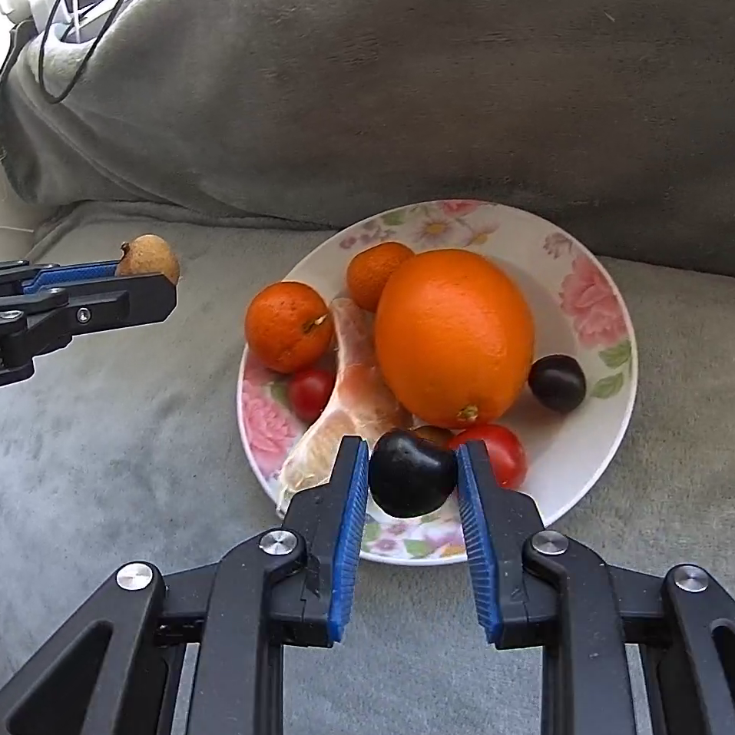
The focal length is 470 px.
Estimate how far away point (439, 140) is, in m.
0.21
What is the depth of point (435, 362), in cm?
16.5
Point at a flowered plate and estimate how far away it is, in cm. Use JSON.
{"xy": [581, 314], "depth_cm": 20.1}
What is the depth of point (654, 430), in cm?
18.6
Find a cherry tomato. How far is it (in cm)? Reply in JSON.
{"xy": [508, 459], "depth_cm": 15.7}
